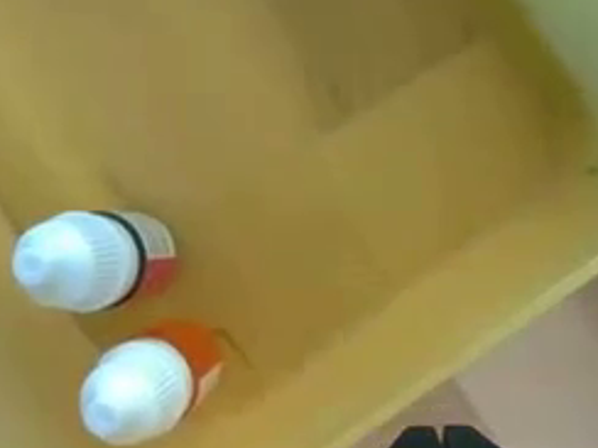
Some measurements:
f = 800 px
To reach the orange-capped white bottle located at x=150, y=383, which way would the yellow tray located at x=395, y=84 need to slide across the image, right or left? Left.
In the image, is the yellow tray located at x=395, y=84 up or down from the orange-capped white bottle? Up.
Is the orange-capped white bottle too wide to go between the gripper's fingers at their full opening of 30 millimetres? No.
